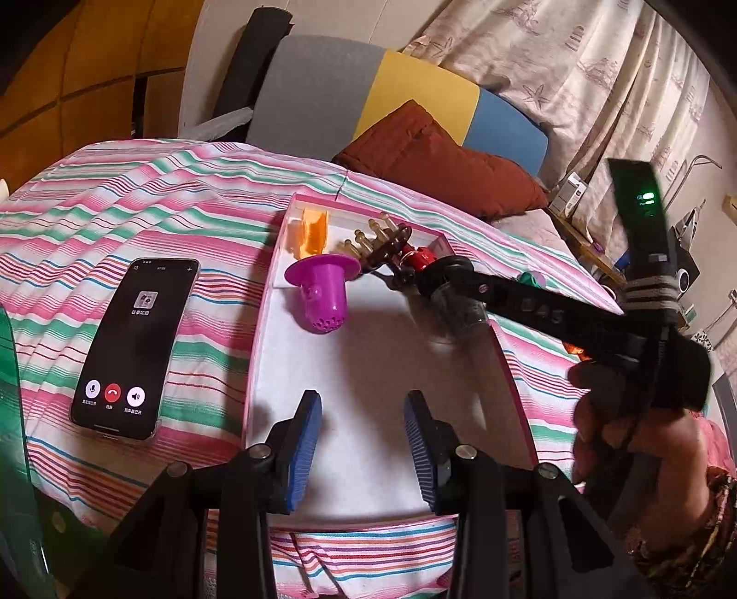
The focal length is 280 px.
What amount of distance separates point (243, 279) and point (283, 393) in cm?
10.7

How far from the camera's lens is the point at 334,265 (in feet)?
0.632

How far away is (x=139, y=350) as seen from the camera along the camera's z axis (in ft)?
0.467

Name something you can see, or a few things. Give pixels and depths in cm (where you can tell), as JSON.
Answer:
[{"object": "black-capped clear jar", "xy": [454, 302]}, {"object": "phone", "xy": [134, 346], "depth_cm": 14.2}, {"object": "purple cup", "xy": [320, 293], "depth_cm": 18.6}, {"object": "pink-rimmed white tray", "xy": [258, 350], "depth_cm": 15.6}]

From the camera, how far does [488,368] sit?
220 mm

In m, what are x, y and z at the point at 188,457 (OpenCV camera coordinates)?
(-0.095, 0.075, 0.121)

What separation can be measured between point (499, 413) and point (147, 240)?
34.4 cm

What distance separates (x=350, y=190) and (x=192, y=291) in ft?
0.926

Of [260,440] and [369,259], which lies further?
[369,259]

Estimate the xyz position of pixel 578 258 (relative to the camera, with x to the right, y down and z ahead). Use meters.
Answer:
(0.883, -0.260, 0.892)

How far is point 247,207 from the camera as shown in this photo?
0.285m

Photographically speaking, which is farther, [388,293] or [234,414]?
[388,293]

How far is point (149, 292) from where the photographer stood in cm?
17.2

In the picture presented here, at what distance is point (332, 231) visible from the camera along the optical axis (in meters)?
0.293

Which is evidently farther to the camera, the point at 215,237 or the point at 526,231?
the point at 526,231

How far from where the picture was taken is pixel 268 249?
245 mm

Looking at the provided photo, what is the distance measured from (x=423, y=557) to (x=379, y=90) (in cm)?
107.2

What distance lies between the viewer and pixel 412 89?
0.700 m
